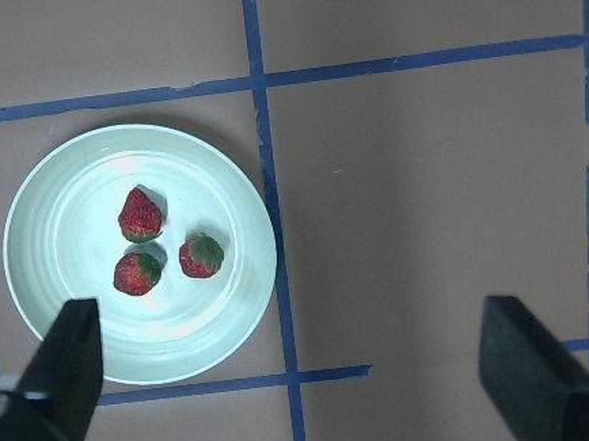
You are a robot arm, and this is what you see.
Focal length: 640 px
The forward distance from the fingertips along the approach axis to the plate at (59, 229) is 0.305 m.
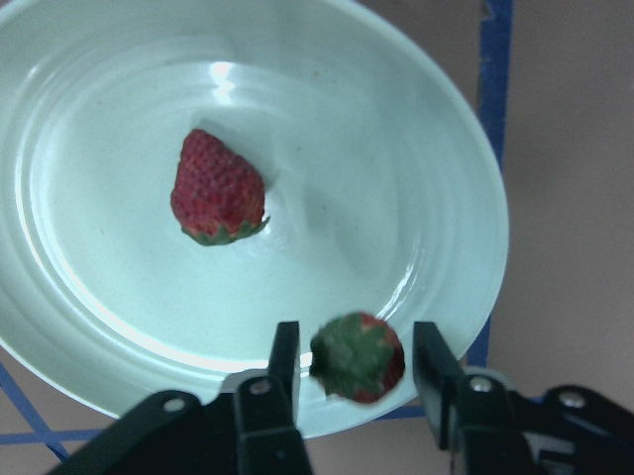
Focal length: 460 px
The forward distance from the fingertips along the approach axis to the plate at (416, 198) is 0.021 m.
